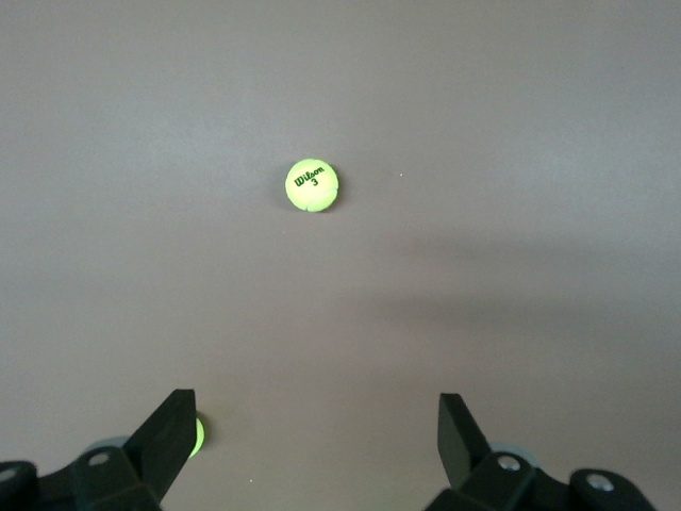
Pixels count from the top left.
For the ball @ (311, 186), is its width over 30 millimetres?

yes

